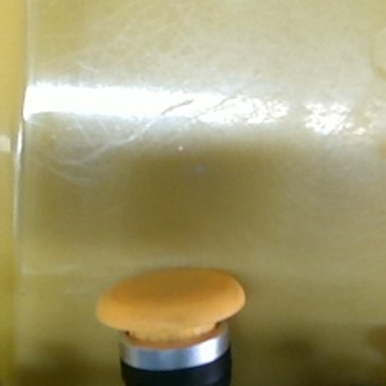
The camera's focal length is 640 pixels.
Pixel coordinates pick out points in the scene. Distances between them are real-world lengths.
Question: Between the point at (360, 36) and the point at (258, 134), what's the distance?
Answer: Roughly 4.1 cm.

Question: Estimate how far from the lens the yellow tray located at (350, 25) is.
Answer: It's about 18.1 cm away.

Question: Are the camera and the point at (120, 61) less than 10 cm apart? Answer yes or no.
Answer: no

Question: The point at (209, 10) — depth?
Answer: Around 18.2 cm.

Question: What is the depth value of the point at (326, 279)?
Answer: About 18.6 cm from the camera.

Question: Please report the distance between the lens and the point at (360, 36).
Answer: Depth: 18.1 cm.

